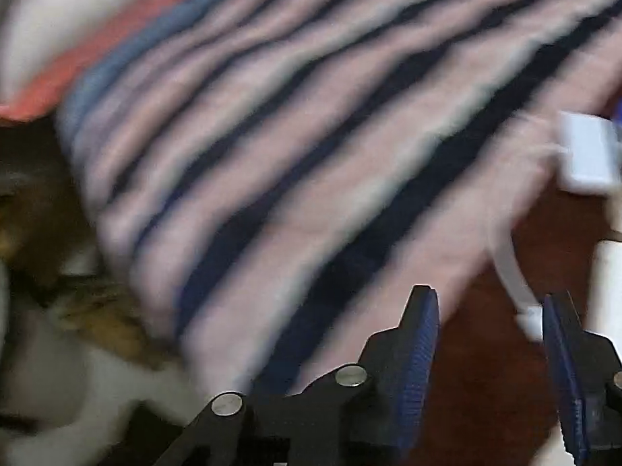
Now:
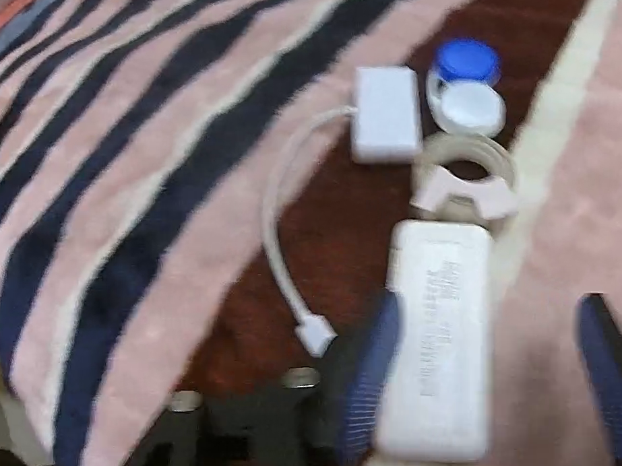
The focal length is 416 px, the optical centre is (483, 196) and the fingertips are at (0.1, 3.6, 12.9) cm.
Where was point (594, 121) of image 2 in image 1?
out of view
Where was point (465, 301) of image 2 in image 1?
out of view
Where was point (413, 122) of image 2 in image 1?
[612, 164]
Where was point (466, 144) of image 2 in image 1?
out of view
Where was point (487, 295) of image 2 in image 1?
out of view
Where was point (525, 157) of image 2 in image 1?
out of view
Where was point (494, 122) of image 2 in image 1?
out of view
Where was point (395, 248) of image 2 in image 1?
[599, 260]
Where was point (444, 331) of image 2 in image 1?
out of view
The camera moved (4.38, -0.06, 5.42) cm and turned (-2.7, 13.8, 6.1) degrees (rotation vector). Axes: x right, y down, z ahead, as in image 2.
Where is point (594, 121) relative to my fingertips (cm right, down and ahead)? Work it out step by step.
Match in image 1: out of view, so can't triangulate
Depth by eye ≈ 21.2 cm
Right of the camera ≈ 5.9 cm
Down from the camera ≈ -4.0 cm
Offset = (right, down, depth) - fingertips = (5.9, -4.0, 21.2) - (0.1, 3.6, 12.9) = (5.8, -7.6, 8.3) cm
If I closed now, would that point be between the fingertips? no
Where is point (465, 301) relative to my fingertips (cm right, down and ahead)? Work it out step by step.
Match in image 1: out of view, so can't triangulate
Depth by eye ≈ 13.6 cm
Right of the camera = (x - centre x) · depth / focal length = (465 - 483) · 13.6 / 416 = -0.6 cm
Down from the camera = (y - centre y) · depth / focal length = (301 - 196) · 13.6 / 416 = 3.4 cm
Offset = (right, down, depth) - fingertips = (-0.6, 3.4, 13.6) - (0.1, 3.6, 12.9) = (-0.7, -0.2, 0.7) cm
If I closed now, would that point be between the fingertips? maybe
